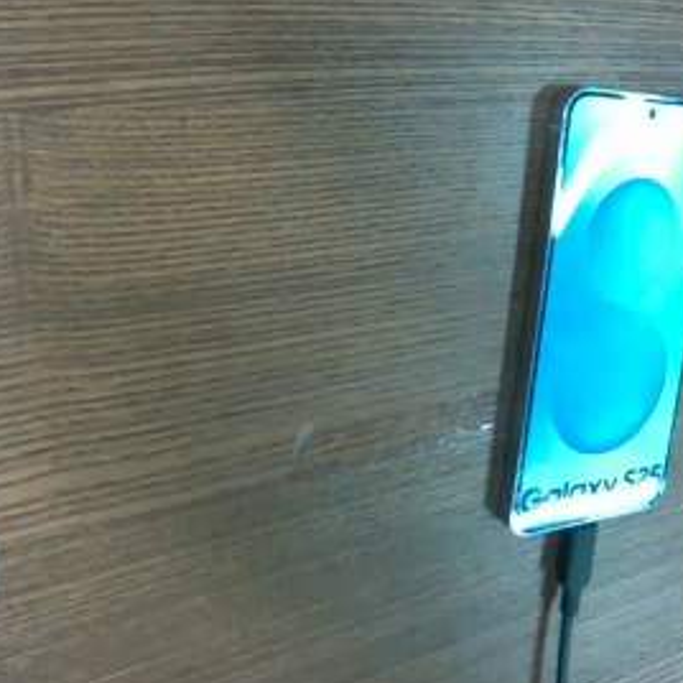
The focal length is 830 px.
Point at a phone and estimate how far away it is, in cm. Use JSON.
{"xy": [640, 141], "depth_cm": 26.2}
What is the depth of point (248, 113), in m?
0.21
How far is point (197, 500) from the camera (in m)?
0.22
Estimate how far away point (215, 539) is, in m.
0.22
